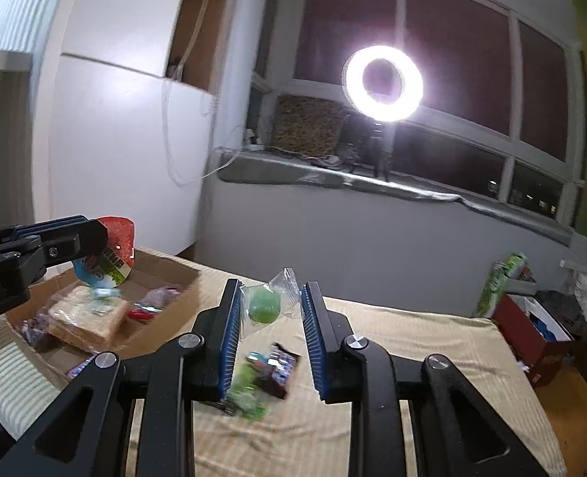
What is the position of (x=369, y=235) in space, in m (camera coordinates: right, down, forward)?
(0.242, -0.007, 0.858)

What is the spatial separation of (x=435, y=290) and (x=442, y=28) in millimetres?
1546

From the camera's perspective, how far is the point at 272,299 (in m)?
0.113

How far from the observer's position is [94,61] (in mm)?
309

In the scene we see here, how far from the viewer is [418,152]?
142.8cm

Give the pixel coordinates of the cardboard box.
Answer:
(173,289)

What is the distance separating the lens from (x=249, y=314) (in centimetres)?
10.6

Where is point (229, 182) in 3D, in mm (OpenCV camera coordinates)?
(-210, -183, 883)

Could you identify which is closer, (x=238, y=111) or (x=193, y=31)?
(x=193, y=31)

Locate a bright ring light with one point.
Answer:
[384, 83]

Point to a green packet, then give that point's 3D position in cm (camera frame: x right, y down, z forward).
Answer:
(247, 397), at (-4.4, 16.9, 25.6)

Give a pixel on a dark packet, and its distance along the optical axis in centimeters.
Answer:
(279, 370), 28.5 centimeters

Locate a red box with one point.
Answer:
(532, 330)

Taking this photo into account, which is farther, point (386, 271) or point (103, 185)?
point (386, 271)

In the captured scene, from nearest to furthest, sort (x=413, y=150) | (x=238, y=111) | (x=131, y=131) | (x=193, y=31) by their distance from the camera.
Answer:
1. (x=131, y=131)
2. (x=193, y=31)
3. (x=238, y=111)
4. (x=413, y=150)

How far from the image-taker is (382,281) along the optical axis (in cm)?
89.5

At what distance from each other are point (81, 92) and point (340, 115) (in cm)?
130.4

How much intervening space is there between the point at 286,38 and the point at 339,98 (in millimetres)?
494

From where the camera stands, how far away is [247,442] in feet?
0.673

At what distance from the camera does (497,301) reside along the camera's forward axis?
29.90 inches

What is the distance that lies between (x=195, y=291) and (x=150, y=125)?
1.391 ft

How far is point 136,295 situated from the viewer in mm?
370

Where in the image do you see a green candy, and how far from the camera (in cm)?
(264, 305), 11.1 cm
